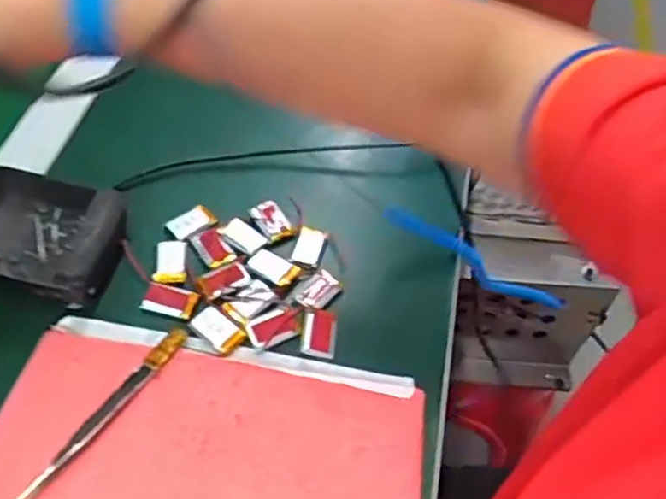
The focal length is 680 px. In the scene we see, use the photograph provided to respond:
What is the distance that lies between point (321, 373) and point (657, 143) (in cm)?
22.5

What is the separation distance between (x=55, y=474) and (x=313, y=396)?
0.459 feet

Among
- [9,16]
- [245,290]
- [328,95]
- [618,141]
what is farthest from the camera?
[245,290]

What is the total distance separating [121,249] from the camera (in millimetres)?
440

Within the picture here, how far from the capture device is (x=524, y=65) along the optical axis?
0.311 metres

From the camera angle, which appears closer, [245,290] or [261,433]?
[261,433]

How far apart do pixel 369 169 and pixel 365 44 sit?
210 millimetres

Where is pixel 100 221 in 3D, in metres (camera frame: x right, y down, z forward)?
(-0.144, -0.017, 0.423)

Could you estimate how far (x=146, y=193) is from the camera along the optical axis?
0.493 metres

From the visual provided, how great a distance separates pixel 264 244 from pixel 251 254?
0.046 ft

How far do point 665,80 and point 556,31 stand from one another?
0.215 feet

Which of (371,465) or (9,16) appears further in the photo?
(371,465)

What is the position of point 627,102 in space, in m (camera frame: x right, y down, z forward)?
(0.112, -0.056, 0.262)

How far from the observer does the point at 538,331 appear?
71.9cm

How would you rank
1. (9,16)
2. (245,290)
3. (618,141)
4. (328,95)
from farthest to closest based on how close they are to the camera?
(245,290), (328,95), (9,16), (618,141)

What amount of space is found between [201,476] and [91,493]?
5.5 centimetres

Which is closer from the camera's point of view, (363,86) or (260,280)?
(363,86)

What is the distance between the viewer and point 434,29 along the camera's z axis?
1.017 feet

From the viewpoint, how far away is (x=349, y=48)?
32.5 cm

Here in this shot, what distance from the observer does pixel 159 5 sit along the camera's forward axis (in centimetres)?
30.7

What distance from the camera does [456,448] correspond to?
828mm

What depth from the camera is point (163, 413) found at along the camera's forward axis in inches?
14.48

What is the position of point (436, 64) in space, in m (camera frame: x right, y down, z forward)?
(0.047, -0.085, 0.315)
